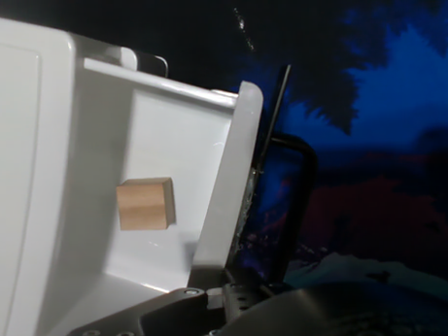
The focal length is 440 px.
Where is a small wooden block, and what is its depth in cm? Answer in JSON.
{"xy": [145, 195], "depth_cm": 28.4}
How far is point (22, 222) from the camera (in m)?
0.226
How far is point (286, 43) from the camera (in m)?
0.360
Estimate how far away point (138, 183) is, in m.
0.292
